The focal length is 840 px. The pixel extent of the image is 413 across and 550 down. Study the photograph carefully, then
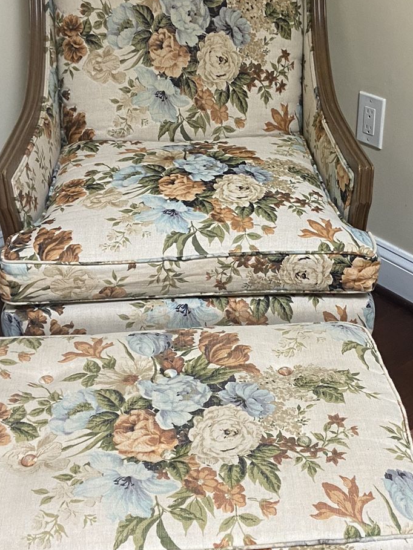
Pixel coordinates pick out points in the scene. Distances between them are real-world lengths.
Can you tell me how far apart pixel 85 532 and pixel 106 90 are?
40.6 inches

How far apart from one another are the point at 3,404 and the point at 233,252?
1.56ft

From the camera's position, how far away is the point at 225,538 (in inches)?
36.4

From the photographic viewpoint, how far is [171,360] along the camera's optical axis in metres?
1.18

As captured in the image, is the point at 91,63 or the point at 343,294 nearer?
the point at 343,294

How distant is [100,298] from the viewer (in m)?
1.42

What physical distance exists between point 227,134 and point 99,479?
967 millimetres

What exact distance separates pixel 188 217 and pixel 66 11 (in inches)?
21.9

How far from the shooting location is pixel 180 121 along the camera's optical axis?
1747 millimetres

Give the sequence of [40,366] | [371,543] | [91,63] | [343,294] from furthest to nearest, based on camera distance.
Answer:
[91,63], [343,294], [40,366], [371,543]

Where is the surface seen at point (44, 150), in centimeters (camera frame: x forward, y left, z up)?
(160, 30, 23)

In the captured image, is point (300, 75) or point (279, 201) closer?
point (279, 201)

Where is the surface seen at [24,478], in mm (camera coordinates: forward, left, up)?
(988, 212, -238)

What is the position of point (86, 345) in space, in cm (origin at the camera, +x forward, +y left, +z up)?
(122, 17, -10)

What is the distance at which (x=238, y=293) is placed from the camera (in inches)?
56.7

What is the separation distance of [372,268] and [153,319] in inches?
15.2

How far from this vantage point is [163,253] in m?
1.39

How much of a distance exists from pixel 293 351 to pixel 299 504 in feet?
0.94

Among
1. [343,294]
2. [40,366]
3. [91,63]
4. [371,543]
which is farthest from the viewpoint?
[91,63]

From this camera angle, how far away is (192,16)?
172 cm

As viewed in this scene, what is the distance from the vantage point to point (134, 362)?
118 cm

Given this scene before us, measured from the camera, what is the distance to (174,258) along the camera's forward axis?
139cm
